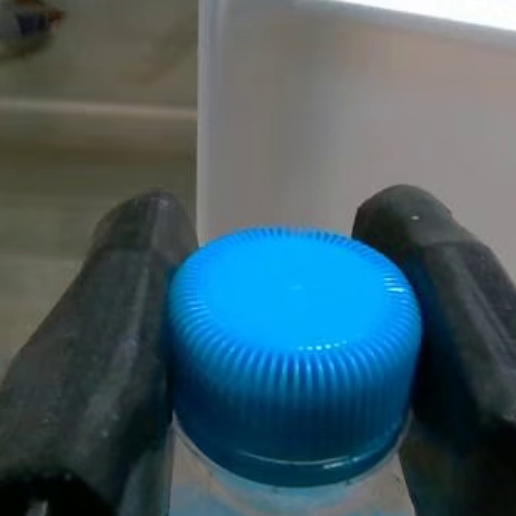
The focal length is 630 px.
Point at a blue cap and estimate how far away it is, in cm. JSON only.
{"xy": [294, 324], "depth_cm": 6.7}
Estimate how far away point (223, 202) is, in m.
0.36
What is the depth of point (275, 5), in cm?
28.8
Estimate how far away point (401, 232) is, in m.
0.08
